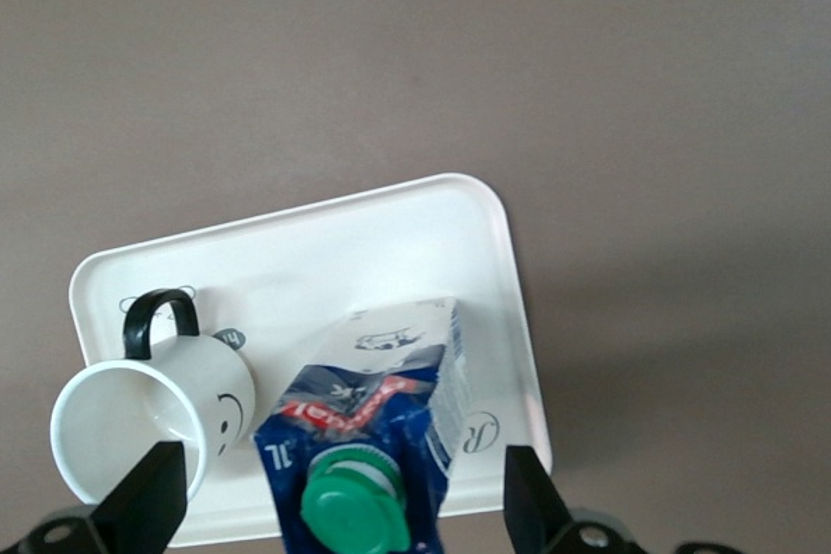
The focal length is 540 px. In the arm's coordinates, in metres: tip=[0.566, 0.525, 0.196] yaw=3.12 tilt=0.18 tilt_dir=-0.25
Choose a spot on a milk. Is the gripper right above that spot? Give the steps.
Milk: at (376, 462)
Going straight down, the gripper lands at: (352, 456)
Gap right in the image ≈ 0.007 m
Gap up in the image ≈ -0.003 m
Image right, in the arm's axes = (cos(yaw), sin(yaw)) = (cos(3.12), sin(3.12)) = (-1.000, 0.022)
Image up, in the arm's axes = (-sin(yaw), cos(yaw)) = (-0.022, -1.000)
Move = gap right · image right + gap up · image up = 0.007 · (-1.000, 0.022) + (-0.003) · (-0.022, -1.000) = (-0.007, 0.003) m
New position = tip + move = (0.566, 0.525) + (-0.007, 0.003) = (0.559, 0.528) m
Length of the move = √((-0.007)² + 0.003²) = 0.008 m
Lined up (within 0.02 m)? 0.008 < 0.02, so yes
